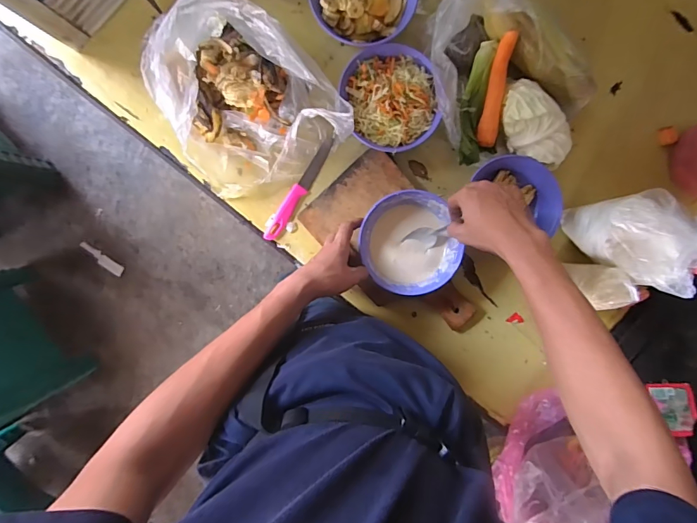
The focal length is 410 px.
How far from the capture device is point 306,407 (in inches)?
15.36

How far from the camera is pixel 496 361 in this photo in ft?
2.20

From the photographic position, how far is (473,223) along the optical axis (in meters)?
0.48

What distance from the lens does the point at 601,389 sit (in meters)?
0.34

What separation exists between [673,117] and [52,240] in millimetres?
1796

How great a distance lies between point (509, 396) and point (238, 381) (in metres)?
0.48

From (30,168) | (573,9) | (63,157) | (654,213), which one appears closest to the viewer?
(654,213)

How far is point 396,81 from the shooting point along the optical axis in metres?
0.58

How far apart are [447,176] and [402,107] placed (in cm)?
13.1

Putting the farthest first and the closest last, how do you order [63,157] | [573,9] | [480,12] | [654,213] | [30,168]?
[63,157], [30,168], [573,9], [480,12], [654,213]

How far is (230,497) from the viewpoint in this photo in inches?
10.42

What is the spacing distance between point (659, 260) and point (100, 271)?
5.233 ft

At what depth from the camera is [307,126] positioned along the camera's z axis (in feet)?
1.98

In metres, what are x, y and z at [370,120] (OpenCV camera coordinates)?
(0.034, -0.206, 0.597)

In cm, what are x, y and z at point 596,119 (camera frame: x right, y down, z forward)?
(42.7, -24.4, 66.6)

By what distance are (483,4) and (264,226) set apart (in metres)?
0.46

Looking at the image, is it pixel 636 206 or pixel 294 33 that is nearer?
pixel 636 206

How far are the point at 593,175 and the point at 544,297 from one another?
1.270ft

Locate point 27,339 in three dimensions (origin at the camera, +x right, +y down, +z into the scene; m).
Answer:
(-0.889, 0.216, 1.237)

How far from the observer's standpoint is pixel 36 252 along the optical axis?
1.51 meters

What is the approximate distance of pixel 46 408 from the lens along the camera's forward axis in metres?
1.65

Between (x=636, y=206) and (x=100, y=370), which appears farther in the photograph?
(x=100, y=370)

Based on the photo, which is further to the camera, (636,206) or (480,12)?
(480,12)
